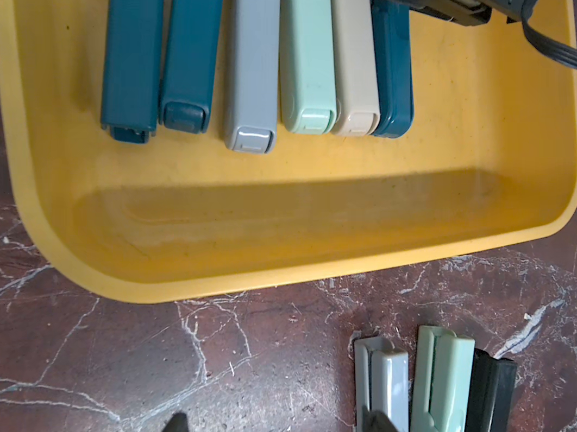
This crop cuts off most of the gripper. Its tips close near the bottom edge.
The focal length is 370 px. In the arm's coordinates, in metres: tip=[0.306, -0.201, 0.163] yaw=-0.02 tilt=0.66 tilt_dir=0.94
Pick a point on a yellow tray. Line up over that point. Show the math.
Yellow tray: pixel (171, 218)
Going straight down, the gripper lands at: (182, 319)
Error right in the image ≈ -0.009 m
Error up in the image ≈ 0.059 m
Image right, in the arm's axes = (cos(yaw), sin(yaw)) = (cos(-0.02), sin(-0.02)) = (1.000, -0.020)
Image up, in the arm's axes = (-sin(yaw), cos(yaw)) = (0.020, 1.000)
Move = error right × image right + error up × image up = -0.009 × (1.000, -0.020) + 0.059 × (0.020, 1.000) = (-0.008, 0.059) m
New position = tip + move = (0.306, -0.201) + (-0.008, 0.059) = (0.298, -0.142) m
Length of the move = √((-0.008)² + 0.059²) = 0.060 m
Lined up before moving (within 0.02 m)? 0.060 ≥ 0.02, so no
